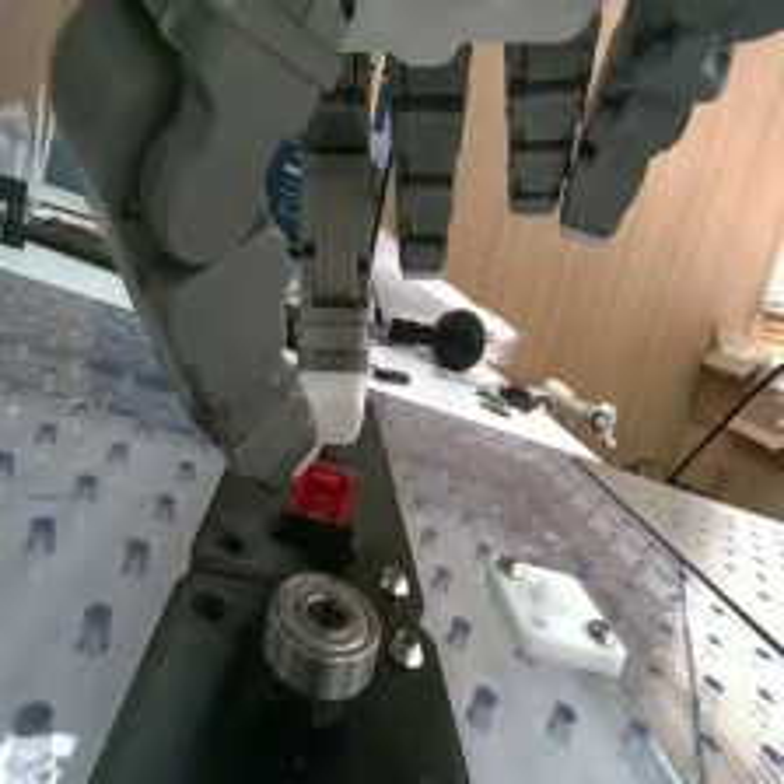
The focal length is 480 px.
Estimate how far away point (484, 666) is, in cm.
14.3
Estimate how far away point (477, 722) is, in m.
0.123
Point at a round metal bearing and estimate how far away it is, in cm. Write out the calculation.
Position in the image: (323, 638)
Opposite edges: (267, 637), (379, 637)
Size in pixels = 379 - 267 = 112 px
Real size: about 2.2 cm
Distance from the camera = focal length * real size / size in pixels = 480 * 2.2 / 112 = 9.4 cm
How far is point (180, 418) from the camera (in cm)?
22.1
